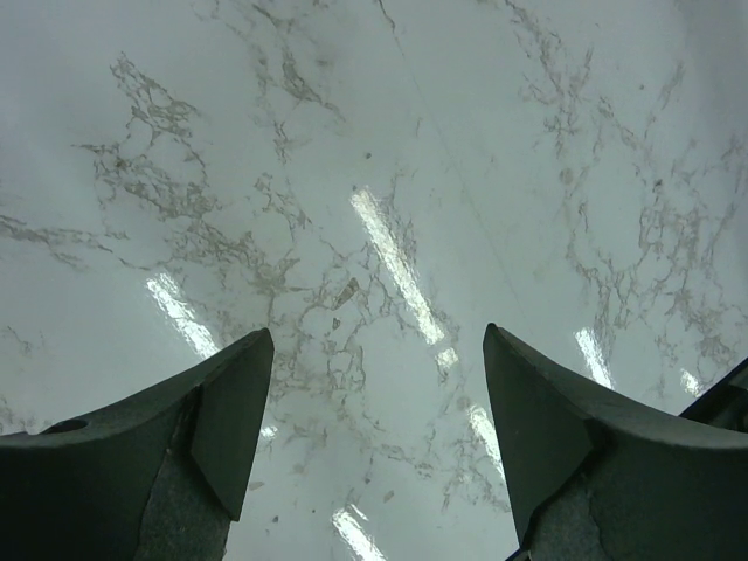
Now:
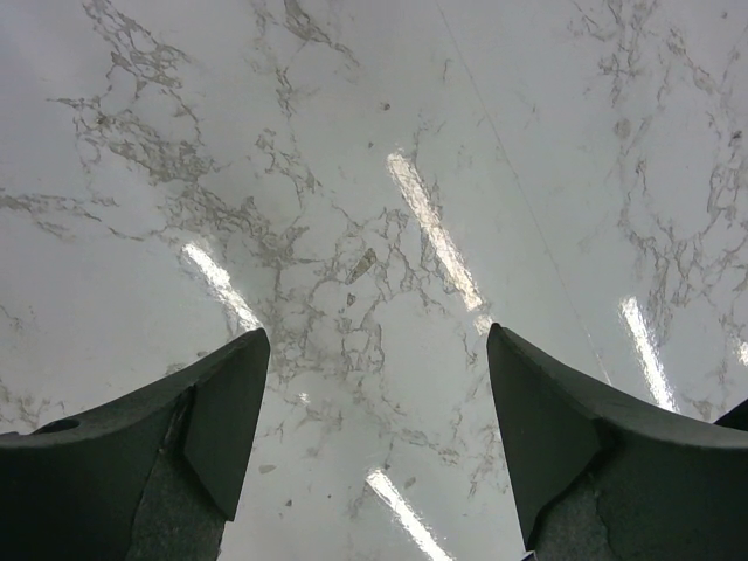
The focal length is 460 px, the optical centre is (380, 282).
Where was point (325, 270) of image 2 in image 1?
[313, 297]
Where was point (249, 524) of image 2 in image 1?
[237, 541]
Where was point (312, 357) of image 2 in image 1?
[300, 377]
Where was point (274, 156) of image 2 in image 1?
[270, 196]
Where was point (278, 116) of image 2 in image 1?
[275, 162]
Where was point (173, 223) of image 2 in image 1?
[178, 255]
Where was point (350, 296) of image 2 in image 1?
[335, 320]
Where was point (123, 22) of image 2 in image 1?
[143, 82]
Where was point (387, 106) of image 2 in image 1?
[369, 155]
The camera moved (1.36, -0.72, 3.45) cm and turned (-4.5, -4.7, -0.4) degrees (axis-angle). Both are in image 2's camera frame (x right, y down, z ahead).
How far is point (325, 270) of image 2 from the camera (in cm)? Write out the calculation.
Match in image 1: (313, 297)
Lens distortion: small
Without the rotation = (313, 297) rotated by (4.5, 4.7, 0.4) degrees = (351, 261)
Parallax in x = 351 - 325 = 26 px
Pixels from centre = 351 - 380 = -29 px
Depth = (focal length × move right - pixels from centre × move ahead) / parallax = (460 × 1.36 - (-29) × 3.45) / 26 = (625.6 - (-100.05)) / 26 = 725.65 / 26 = 27.9 cm
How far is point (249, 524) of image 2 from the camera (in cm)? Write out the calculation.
Match in image 1: (237, 541)
Lens distortion: small
Without the rotation = (237, 541) rotated by (4.5, 4.7, 0.4) degrees = (281, 490)
Parallax in y = 490 - 524 = -34 px
Pixels from centre = 490 - 282 = 208 px
Depth = (focal length × move down - pixels from centre × move ahead) / parallax = (460 × (-0.72) - 208 × 3.45) / (-34) = (-331.2 - 717.6) / (-34) = -1048.8 / (-34) = 30.8 cm
